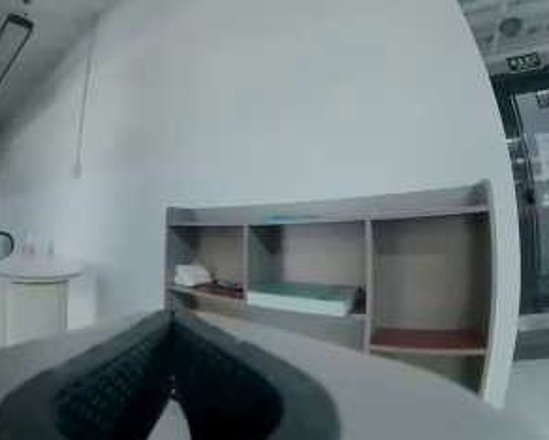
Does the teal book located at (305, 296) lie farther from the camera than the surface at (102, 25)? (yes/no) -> no
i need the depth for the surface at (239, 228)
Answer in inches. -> From the viewpoint of this photo, the surface at (239, 228) is 36.9 inches away.
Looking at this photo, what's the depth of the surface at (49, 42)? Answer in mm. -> The surface at (49, 42) is at a depth of 1562 millimetres.
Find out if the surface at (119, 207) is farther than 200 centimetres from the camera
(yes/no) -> no
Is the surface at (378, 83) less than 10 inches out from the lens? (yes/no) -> no
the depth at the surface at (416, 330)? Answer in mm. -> Relative to the camera, the surface at (416, 330) sits at a depth of 710 millimetres.
